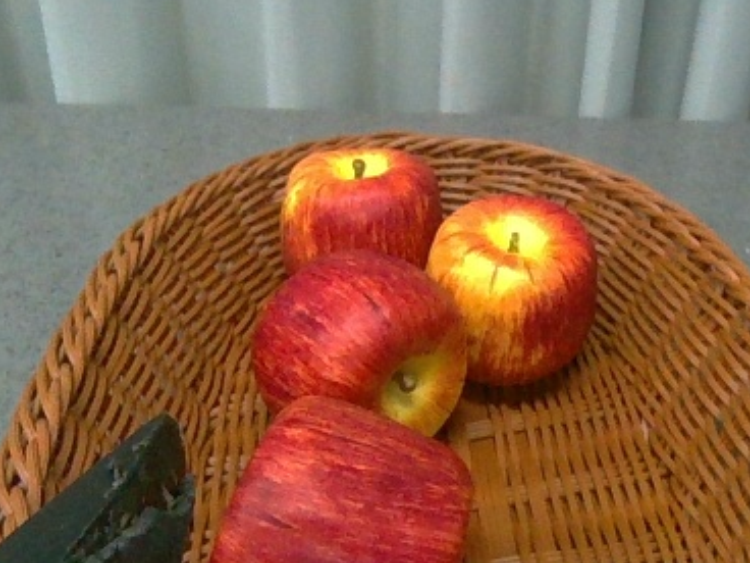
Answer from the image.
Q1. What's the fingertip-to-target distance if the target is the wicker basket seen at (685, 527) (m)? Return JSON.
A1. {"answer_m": 0.192}

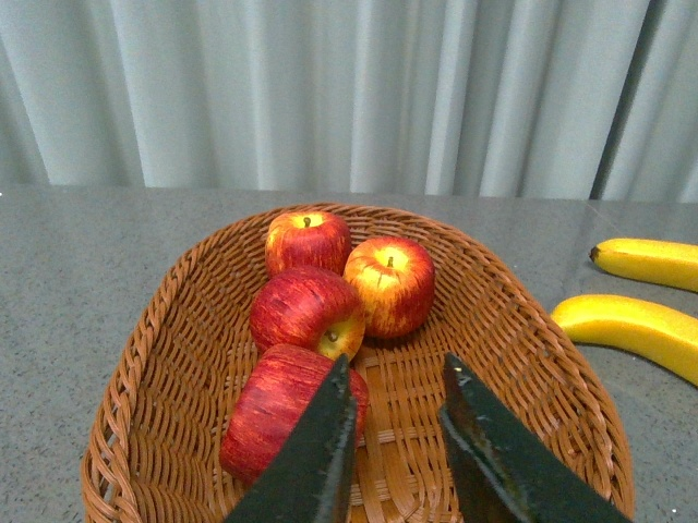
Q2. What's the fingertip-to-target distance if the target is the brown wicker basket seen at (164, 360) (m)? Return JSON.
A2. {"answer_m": 0.184}

